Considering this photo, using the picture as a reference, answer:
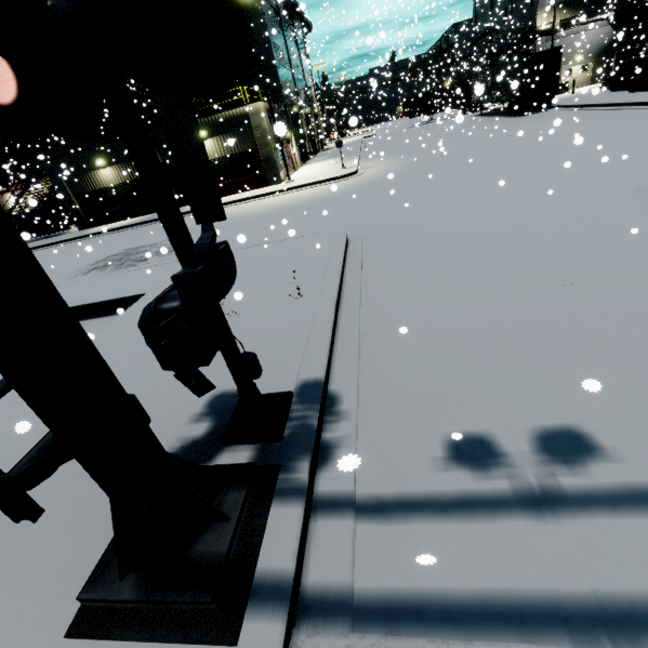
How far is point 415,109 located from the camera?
153 feet

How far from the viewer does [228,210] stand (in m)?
20.5

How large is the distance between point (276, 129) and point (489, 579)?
174 inches

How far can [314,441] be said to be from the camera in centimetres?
355

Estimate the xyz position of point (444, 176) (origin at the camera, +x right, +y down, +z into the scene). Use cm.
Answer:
(511, -626, 1475)

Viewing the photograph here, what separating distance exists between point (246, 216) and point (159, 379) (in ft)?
44.5

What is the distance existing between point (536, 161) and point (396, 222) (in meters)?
7.22

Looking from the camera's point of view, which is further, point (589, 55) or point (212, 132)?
point (589, 55)

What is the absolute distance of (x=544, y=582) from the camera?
2.36 meters

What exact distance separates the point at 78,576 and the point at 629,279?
7.56 meters

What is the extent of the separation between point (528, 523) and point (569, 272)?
15.3ft

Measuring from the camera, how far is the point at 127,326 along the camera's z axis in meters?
7.53

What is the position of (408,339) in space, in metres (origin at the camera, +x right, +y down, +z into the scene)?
(1.26, 0.23, 5.18)

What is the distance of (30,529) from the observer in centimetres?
341

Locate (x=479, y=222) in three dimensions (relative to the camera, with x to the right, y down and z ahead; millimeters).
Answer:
(3994, -2608, 8878)

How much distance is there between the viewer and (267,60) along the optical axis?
27.1 meters

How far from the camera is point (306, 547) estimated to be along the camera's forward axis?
2851mm

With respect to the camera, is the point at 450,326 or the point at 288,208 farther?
the point at 288,208

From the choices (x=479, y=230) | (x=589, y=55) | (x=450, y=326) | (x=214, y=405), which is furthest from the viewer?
(x=589, y=55)

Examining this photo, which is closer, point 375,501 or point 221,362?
point 375,501

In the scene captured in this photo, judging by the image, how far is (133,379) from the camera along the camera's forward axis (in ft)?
18.0

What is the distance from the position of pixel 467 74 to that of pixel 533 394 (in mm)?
78370

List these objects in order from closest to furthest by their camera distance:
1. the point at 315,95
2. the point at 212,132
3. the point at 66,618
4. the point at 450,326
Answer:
the point at 66,618, the point at 450,326, the point at 212,132, the point at 315,95
